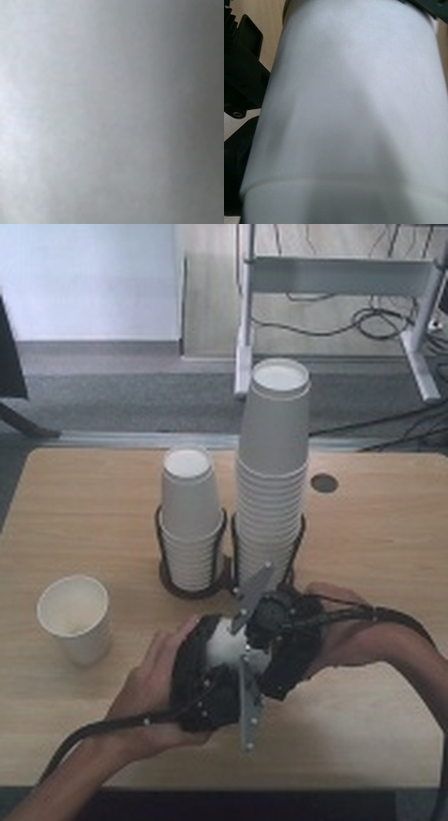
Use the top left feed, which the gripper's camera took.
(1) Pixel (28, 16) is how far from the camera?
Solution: Looks like 0.049m.
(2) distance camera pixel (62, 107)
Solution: About 0.051m.
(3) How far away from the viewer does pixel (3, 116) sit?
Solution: It's 0.057m away.
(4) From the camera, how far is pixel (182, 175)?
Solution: The depth is 0.049m.
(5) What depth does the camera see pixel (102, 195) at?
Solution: Around 0.053m.
